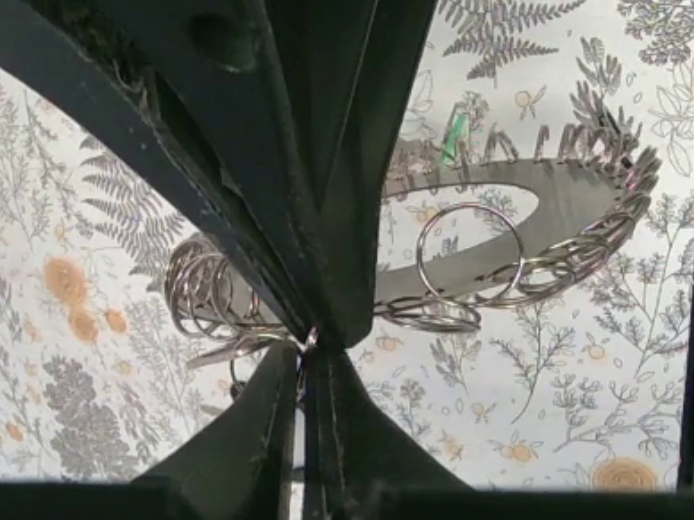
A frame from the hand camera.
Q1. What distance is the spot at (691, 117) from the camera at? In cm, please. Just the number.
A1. 36.1

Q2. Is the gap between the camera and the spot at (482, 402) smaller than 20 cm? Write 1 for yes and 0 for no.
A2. 0

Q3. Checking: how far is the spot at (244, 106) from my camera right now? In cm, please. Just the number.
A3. 8.9

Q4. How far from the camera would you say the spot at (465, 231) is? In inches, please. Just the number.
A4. 16.9

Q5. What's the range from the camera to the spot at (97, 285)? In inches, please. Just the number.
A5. 22.1

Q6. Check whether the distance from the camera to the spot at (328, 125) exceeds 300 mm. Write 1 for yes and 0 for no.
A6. 0

